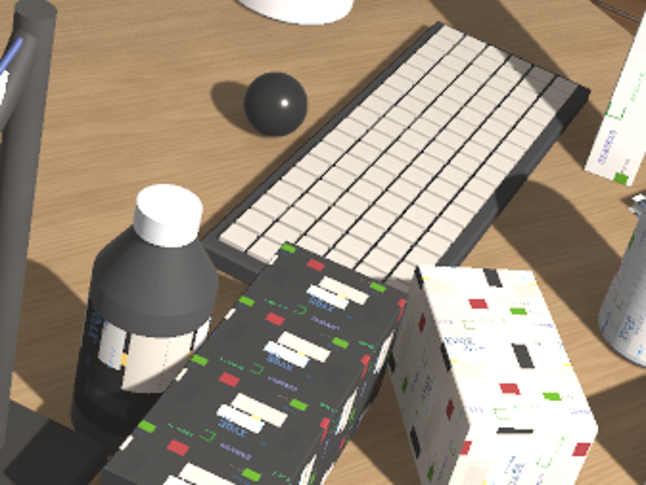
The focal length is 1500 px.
Prompt: How far is the bottle at (142, 315) from me, looking through this camera (cm)?
Response: 69.1 cm

Prompt: Which lies at a shorter distance from the camera: the box at (242, 441) or the ball at (275, 104)?
Response: the box

Prompt: How much distance separates the camera from the spot at pixel (227, 244) (cm)?
Response: 87.4 cm

Prompt: If you stretched a string from the spot at pixel (338, 58) straight to the ball at (275, 104), how long would it be (cm)?
Response: 14.1 cm

Prompt: What's the distance to the spot at pixel (620, 98) from the camera position (cm)?
Response: 100.7 cm

